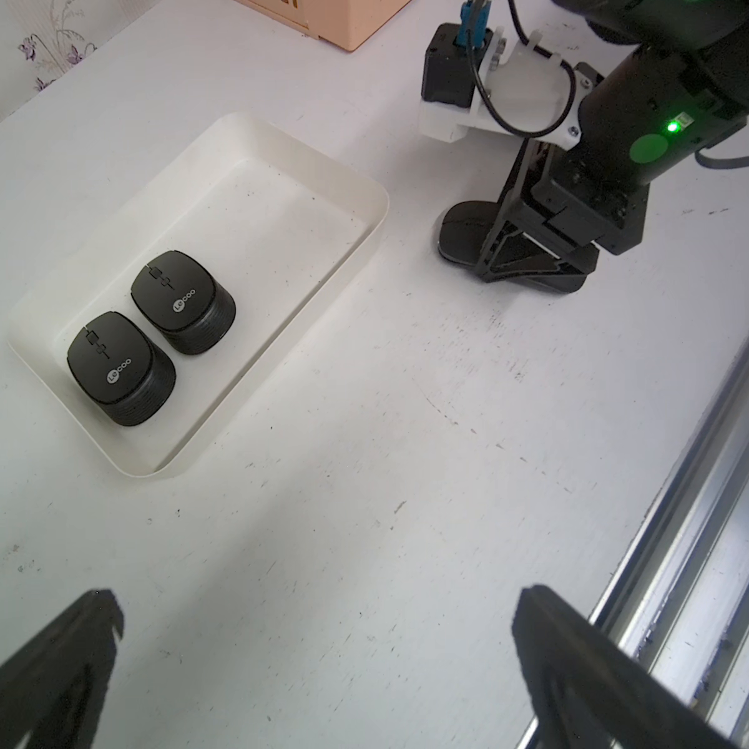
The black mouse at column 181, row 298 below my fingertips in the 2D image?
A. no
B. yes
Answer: A
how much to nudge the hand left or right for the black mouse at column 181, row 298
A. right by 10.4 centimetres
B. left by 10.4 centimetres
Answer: B
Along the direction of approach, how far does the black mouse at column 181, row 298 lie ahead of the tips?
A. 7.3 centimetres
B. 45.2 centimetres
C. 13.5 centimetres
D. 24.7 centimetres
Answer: D
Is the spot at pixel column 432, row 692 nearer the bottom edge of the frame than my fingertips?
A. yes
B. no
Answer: A
